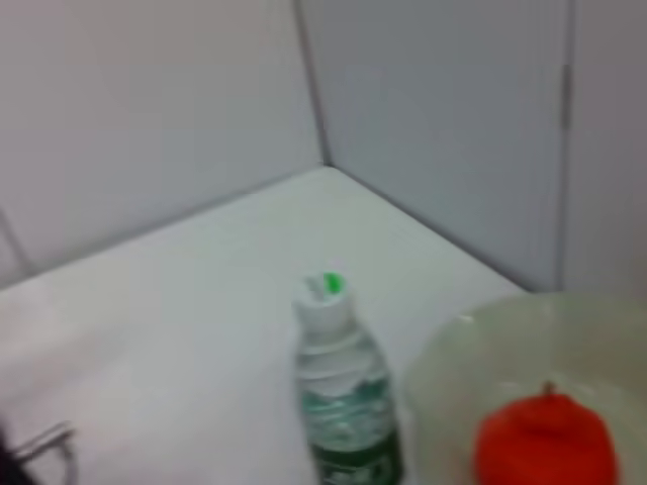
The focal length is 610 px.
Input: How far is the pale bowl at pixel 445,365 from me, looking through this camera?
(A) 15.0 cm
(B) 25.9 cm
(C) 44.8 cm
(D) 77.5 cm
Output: C
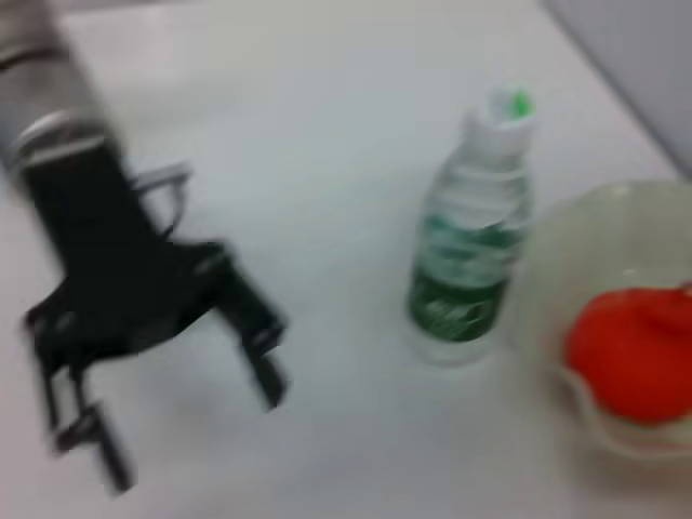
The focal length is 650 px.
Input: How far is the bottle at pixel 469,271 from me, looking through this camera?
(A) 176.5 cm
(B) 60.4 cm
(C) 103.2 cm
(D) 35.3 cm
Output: D
